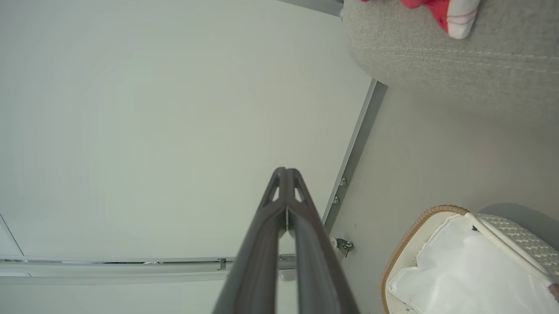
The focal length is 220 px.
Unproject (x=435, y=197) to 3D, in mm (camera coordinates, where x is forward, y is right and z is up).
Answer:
(510, 377, -100)

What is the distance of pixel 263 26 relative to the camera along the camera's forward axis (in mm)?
552

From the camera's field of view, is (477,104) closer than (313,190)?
Yes

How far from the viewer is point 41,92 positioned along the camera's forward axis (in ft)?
1.729

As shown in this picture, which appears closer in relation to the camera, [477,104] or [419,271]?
[477,104]

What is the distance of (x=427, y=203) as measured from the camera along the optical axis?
526mm

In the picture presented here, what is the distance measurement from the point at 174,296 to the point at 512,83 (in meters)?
1.000

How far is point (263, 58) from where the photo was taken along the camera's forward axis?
23.12 inches

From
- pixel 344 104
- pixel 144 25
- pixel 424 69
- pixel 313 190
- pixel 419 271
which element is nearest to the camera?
pixel 424 69

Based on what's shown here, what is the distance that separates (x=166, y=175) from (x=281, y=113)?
1.404 ft

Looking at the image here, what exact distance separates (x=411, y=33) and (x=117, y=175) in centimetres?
81.6

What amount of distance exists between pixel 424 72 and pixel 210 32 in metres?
0.513

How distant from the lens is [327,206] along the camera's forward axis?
0.888 meters

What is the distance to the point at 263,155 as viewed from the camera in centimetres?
72.8

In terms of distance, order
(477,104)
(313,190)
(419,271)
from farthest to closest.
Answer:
(313,190) → (419,271) → (477,104)

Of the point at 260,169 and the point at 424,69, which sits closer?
the point at 424,69

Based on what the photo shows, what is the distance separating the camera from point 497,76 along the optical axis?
0.468ft

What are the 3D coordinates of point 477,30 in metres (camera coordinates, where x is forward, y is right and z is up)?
(0.141, 0.137, 0.087)

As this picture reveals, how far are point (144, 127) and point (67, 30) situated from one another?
0.280 metres

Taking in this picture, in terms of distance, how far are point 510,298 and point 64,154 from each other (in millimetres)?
1069

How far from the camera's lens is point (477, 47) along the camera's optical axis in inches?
5.75

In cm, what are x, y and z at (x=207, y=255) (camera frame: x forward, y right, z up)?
(90.7, -30.5, -42.3)

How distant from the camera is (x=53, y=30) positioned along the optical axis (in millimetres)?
473
